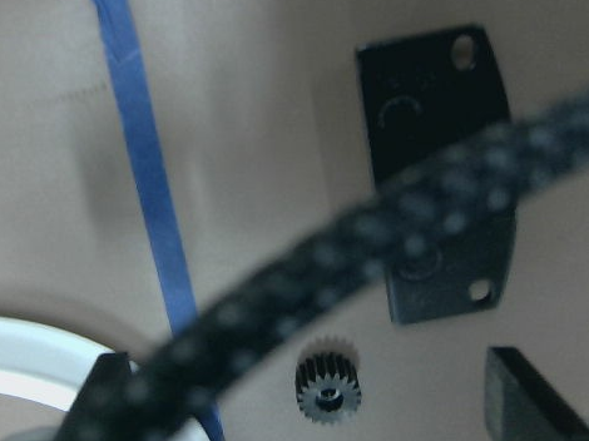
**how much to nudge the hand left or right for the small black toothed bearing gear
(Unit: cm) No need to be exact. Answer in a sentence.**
Measured sideways from the fingers, the position of the small black toothed bearing gear is 1 cm right.

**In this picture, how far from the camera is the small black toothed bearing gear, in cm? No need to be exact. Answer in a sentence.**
The estimated depth of the small black toothed bearing gear from the camera is 20 cm.

